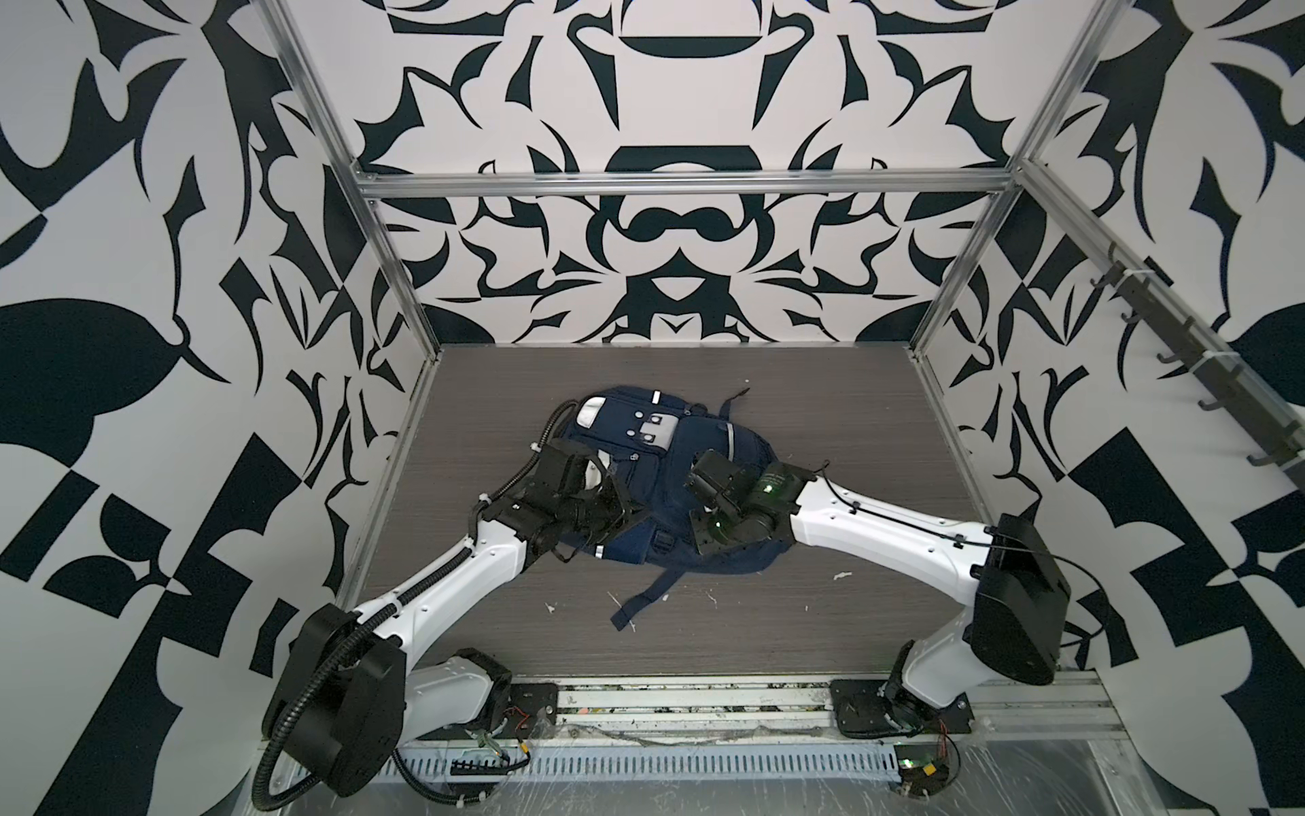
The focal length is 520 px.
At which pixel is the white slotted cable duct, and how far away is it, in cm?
(769, 760), 71.9 cm
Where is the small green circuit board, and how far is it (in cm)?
(924, 770), 71.5 cm
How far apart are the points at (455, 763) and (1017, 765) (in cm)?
78.6
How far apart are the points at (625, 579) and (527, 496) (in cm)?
30.8
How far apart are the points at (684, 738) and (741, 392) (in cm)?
65.8
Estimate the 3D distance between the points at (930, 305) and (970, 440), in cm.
32.5
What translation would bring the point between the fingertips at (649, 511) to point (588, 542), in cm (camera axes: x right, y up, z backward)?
-9.1, -3.5, 5.4
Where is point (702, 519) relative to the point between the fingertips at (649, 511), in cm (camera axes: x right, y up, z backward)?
7.7, 0.7, 8.5
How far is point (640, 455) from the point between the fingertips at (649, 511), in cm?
12.5
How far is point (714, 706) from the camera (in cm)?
76.8
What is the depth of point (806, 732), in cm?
73.5
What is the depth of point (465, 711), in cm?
61.5
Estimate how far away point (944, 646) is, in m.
0.562
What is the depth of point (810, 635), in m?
0.833
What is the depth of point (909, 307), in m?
1.209
